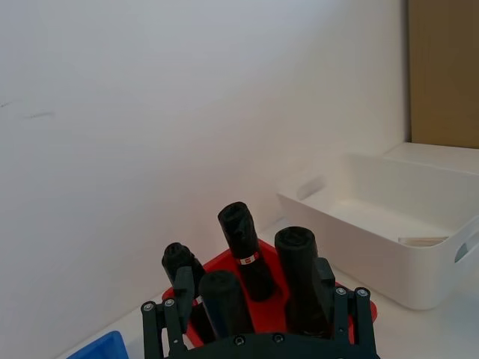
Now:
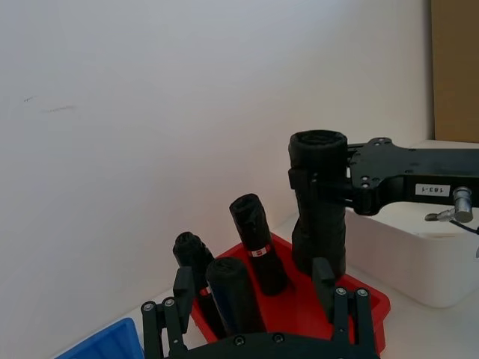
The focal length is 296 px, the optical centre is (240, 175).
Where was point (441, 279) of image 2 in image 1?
[422, 283]
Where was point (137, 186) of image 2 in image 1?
[122, 195]
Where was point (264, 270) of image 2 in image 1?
[253, 277]
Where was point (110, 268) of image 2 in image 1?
[95, 279]
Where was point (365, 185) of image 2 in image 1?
moved
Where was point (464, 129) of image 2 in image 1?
[439, 133]
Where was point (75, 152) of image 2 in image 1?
[57, 161]
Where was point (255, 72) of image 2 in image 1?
[241, 79]
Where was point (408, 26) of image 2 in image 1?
[387, 34]
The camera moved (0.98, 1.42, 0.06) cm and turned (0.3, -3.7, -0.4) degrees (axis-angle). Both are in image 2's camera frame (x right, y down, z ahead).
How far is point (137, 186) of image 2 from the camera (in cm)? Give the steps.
Same point in image 1: (122, 195)
Lens distortion: small
Without the rotation = (122, 195) rotated by (-0.3, 3.7, 0.4) degrees = (143, 195)
Shift in y = 195 - 186 = 9 px, too small to triangulate
Depth by eye ≈ 47.7 cm
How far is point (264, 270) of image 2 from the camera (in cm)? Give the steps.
Same point in image 1: (253, 277)
Lens distortion: small
Without the rotation = (253, 277) rotated by (-0.3, 3.7, 0.4) degrees = (272, 279)
Shift in y = 279 - 270 = 9 px, too small to triangulate
Depth by eye ≈ 42.0 cm
